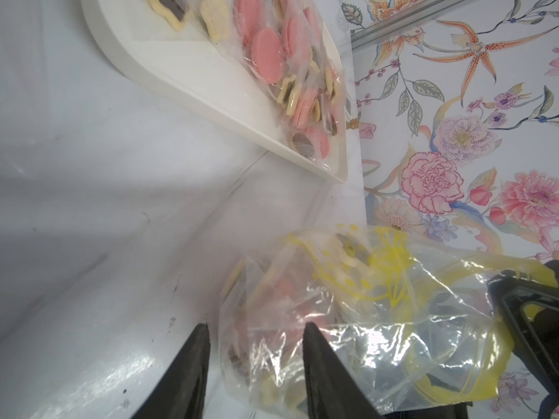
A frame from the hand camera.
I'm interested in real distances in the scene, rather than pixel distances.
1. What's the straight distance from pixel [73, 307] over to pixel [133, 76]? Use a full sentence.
A straight line from pixel [73, 307] to pixel [133, 76] would be 0.106 m long.
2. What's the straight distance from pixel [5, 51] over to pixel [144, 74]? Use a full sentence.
A straight line from pixel [5, 51] to pixel [144, 74] would be 0.048 m long.
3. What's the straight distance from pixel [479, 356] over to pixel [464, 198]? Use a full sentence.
A straight line from pixel [479, 356] to pixel [464, 198] would be 0.588 m long.
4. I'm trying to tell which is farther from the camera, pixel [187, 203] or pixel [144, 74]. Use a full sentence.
Comparing how far pixel [187, 203] and pixel [144, 74] are from the camera, the farther is pixel [187, 203].
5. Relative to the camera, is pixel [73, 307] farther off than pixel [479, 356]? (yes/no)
No.
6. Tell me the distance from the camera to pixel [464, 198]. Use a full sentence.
The estimated depth of pixel [464, 198] from the camera is 0.628 m.
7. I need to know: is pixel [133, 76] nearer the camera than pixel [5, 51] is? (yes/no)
No.
